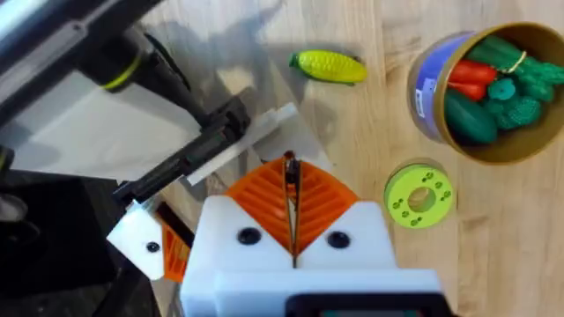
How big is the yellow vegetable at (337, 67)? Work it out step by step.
Real span: about 8.8 cm
Opposite edges: (291, 58), (366, 73)
Apparent span = sqrt((366 - 291)^2 + (73 - 58)^2) = 76 px
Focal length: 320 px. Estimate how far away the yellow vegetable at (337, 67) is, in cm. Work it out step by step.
Distance from the camera = focal length * real span / apparent span = 320 * 8.8 / 76 = 37.1 cm
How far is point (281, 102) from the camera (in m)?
0.398
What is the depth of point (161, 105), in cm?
17.3
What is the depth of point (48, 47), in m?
0.085
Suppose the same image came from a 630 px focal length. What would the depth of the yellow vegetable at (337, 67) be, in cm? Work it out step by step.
Distance from the camera = focal length * real span / apparent span = 630 * 8.8 / 76 = 72.9 cm
